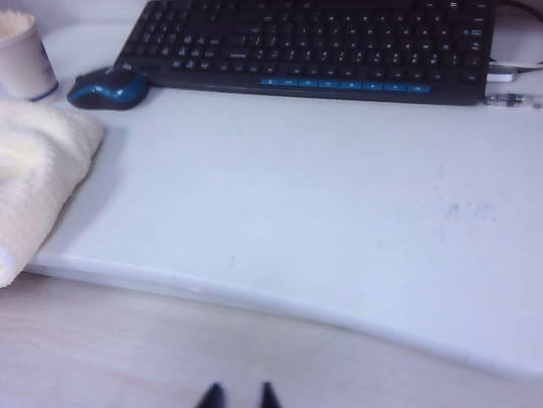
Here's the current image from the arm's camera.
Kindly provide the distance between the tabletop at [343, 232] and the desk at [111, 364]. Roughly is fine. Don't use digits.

twenty-two centimetres

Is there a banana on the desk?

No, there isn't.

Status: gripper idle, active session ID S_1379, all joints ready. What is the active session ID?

S_1379

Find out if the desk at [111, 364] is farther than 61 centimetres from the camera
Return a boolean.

false

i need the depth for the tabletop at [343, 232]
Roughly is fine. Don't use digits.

thirty-seven centimetres

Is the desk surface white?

Yes, the desk surface is white.

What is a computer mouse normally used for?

It is used to move a pointer and click on things on a computer screen.

